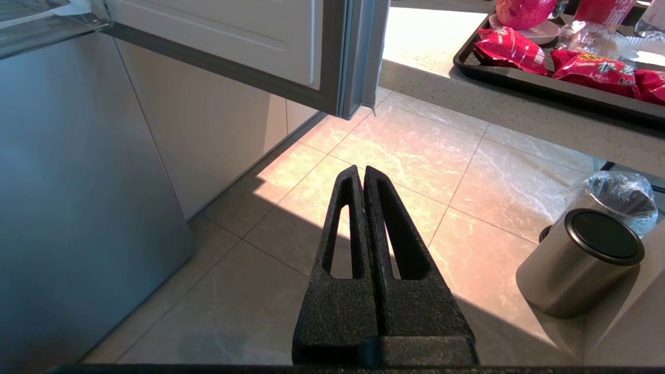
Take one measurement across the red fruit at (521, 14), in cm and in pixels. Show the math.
Real size ≈ 7.5 cm
Endpoints: (496, 14), (548, 14)
Size in the image = 548 − 496 = 52 px
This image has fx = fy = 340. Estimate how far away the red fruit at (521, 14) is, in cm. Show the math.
Depth = focal length × real size / size in the image = 340 × 7.5 / 52 = 49.0 cm
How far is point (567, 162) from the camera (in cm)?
167.0
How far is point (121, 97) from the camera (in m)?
0.716
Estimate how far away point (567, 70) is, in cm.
37.1
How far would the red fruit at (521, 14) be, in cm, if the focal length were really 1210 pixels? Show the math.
Depth = focal length × real size / size in the image = 1210 × 7.5 / 52 = 174.5 cm
